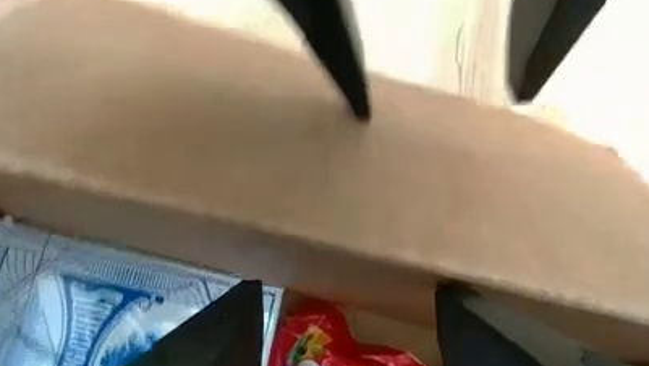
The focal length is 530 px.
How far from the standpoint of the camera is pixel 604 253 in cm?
11.8

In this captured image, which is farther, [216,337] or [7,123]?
[7,123]

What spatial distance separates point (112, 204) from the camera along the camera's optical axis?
0.321ft

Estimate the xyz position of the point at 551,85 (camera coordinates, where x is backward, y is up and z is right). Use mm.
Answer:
(-228, 41, 95)

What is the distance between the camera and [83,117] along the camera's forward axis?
10.5 centimetres

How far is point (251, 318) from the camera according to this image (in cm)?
8.7

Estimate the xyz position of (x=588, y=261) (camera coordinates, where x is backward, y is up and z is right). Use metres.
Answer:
(-0.112, -0.017, 0.056)

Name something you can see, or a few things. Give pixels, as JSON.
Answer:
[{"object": "card pack", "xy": [55, 327]}]

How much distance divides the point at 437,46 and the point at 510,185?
10.3cm

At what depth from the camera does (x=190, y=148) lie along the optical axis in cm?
10.7

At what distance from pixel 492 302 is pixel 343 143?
0.172 ft

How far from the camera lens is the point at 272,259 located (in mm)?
115

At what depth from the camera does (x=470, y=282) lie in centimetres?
9.9

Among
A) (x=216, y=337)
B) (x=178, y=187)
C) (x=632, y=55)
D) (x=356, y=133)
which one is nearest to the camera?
(x=216, y=337)

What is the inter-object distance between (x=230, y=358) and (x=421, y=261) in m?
0.040

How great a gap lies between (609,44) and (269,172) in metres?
0.197

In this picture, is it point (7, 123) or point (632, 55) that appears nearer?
point (7, 123)

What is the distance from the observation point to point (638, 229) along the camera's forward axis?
13.6 cm
